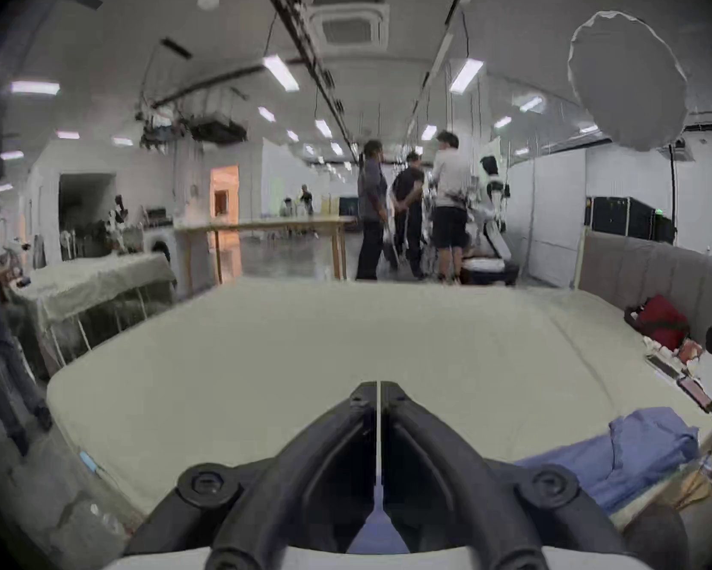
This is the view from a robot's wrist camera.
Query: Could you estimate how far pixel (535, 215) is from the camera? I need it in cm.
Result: about 272.1 cm
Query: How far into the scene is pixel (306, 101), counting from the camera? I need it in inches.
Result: about 224.9 in
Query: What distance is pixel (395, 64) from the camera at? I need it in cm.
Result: about 456.3 cm
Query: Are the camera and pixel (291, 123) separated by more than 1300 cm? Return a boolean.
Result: false
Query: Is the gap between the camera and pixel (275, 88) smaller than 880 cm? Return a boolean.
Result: true
